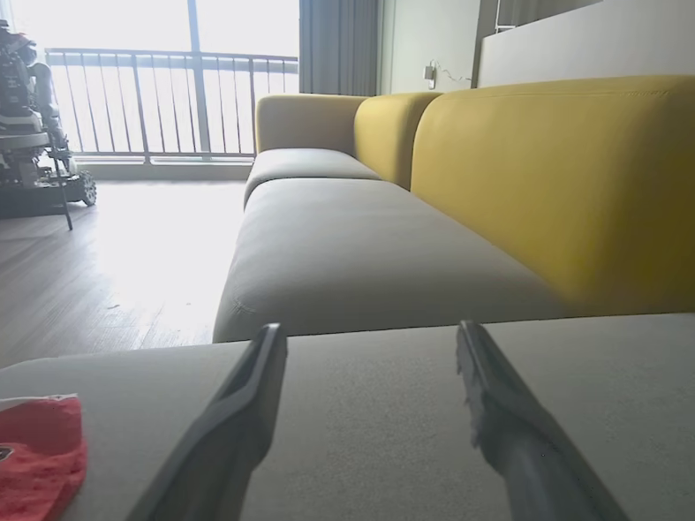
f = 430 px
- What's the range from the camera to the pale wooden floor at (25,290)?
a: 7.5 feet
b: 3.1 feet
c: 4.8 feet
d: 11.7 feet
- c
- What's the distance between the metal rail at (165,103) and the surface at (272,127)?
a: 2.2 feet
b: 4.0 feet
- b
- Find the distance between the grey curtain at (338,23) and the camera.
a: 10.5 feet
b: 21.3 feet
- a
- What's the camera depth reading for the metal rail at (165,103)?
a: 10.9 feet
b: 102.0 feet
c: 48.4 feet
d: 23.0 feet
- a
- Please verify whether the lens is less than 2.3 feet from the surface at (162,362).
a: No
b: Yes
- b
- Does the surface at (25,338) appear closer to the camera than the surface at (319,128) in this picture?
a: No
b: Yes
- b
- How much farther into the scene does the surface at (275,246) lie than the surface at (484,290)?
a: 0.1 feet
b: 0.2 feet
c: 0.9 feet
d: 0.4 feet
- d
